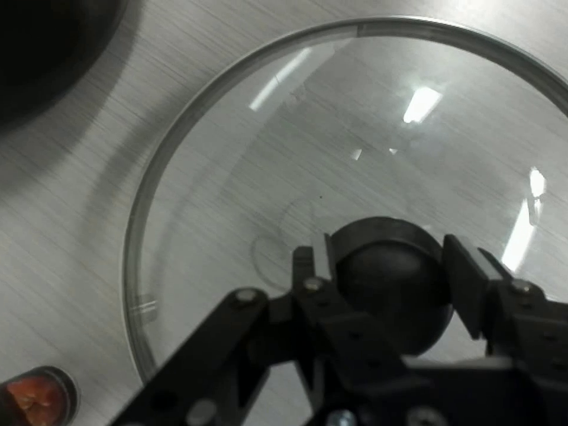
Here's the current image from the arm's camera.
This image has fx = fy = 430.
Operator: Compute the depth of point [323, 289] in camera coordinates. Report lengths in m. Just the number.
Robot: 0.124
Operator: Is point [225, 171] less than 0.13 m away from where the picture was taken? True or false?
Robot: False
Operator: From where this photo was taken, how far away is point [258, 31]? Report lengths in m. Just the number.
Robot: 0.277
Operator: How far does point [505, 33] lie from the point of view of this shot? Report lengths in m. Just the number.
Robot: 0.249
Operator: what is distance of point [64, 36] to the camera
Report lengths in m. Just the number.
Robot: 0.243
